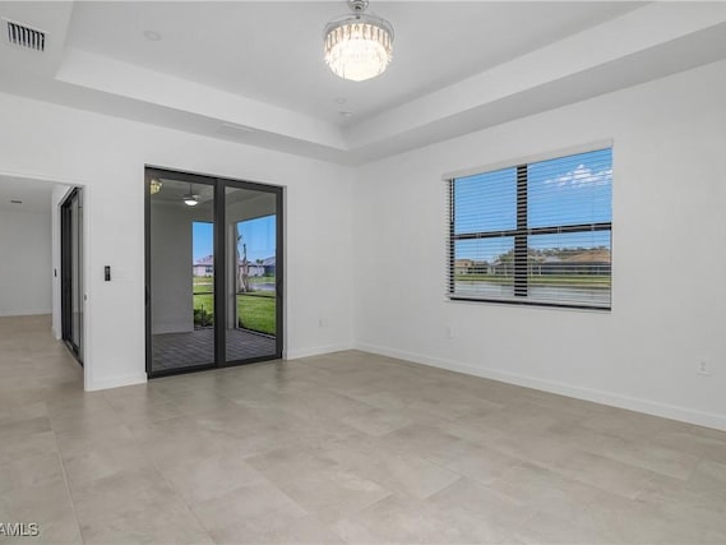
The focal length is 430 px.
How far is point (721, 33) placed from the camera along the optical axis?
2969 mm

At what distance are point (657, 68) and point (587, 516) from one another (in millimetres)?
3341

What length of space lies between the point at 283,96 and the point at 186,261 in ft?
7.31

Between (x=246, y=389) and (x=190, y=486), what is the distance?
200 centimetres

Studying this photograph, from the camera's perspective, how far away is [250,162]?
5.54 m

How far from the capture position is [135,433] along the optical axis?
324 centimetres

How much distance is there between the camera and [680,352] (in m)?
3.57

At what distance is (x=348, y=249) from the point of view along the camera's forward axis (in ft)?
21.8

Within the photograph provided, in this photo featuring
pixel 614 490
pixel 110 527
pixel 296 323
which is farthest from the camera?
pixel 296 323

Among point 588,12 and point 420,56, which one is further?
point 420,56

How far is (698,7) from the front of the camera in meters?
2.91

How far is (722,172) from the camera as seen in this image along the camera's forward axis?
336 centimetres

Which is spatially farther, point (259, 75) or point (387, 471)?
point (259, 75)

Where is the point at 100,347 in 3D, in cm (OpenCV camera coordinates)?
(-269, 77, 440)

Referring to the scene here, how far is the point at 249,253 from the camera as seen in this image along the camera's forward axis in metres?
5.78

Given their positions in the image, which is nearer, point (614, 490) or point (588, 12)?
point (614, 490)

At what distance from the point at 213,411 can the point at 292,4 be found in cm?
330

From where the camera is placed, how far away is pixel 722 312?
11.0 feet

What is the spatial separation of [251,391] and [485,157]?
361 centimetres

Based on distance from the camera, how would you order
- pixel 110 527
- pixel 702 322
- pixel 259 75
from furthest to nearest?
pixel 259 75, pixel 702 322, pixel 110 527

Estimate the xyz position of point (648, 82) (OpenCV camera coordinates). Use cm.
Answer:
(243, -162, 371)

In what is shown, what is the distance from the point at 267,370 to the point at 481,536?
369 centimetres

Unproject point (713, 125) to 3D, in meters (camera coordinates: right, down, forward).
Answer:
(2.74, -1.15, 3.40)
